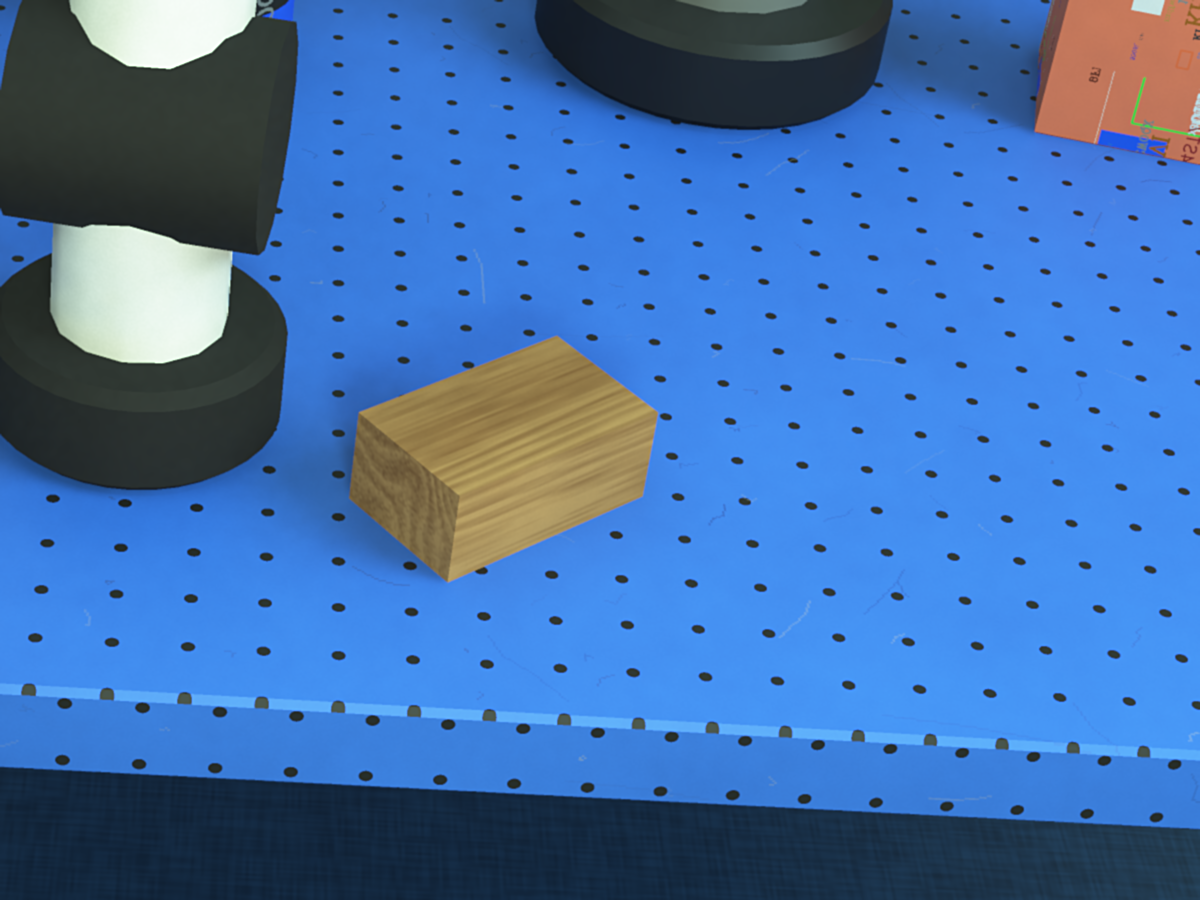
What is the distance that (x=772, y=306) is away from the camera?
38.10 inches

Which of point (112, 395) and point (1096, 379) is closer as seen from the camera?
point (112, 395)

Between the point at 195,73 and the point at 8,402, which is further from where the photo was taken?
the point at 8,402

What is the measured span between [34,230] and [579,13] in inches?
8.88

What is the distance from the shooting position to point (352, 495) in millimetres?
851

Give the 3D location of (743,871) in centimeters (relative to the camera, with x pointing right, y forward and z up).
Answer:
(8.1, 164.9, -23.9)

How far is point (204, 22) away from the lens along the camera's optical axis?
30.80 inches

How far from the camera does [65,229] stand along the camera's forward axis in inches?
32.18

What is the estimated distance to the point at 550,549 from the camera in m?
0.847

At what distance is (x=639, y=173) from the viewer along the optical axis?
1025mm

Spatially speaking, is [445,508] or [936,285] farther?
[936,285]

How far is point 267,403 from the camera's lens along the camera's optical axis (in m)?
0.851

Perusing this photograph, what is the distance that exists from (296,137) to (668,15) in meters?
0.143

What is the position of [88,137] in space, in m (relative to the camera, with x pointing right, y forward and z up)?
(-0.137, 0.783, 0.084)

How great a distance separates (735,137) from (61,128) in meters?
0.335

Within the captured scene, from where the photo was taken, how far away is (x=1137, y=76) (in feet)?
3.505

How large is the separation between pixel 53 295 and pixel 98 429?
45 mm
